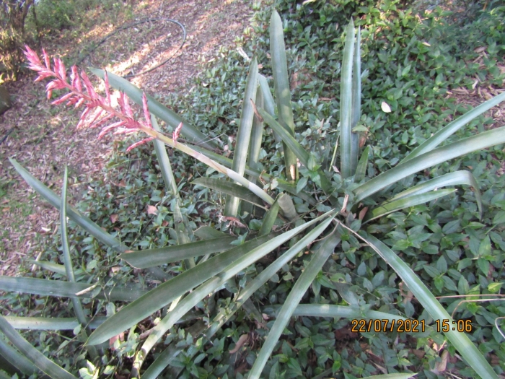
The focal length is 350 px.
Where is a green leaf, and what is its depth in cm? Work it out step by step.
Pixel: (216, 284)
Edge pixels: (141, 349), (326, 214)
Apparent size = sqrt((326 - 141)^2 + (349 - 214)^2) = 229 px
True size ≈ 59.2 cm
Depth = focal length * true size / apparent size = 350 * 59.2 / 229 = 90.5 cm
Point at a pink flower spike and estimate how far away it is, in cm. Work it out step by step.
Pixel: (146, 110)
Edge pixels: (143, 93), (150, 128)
Apparent size = sqrt((150 - 143)^2 + (128 - 93)^2) = 36 px
True size ≈ 7.8 cm
Depth = focal length * true size / apparent size = 350 * 7.8 / 36 = 75.8 cm
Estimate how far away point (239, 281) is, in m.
1.100
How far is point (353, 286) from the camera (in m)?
1.020
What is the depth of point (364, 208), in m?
1.150
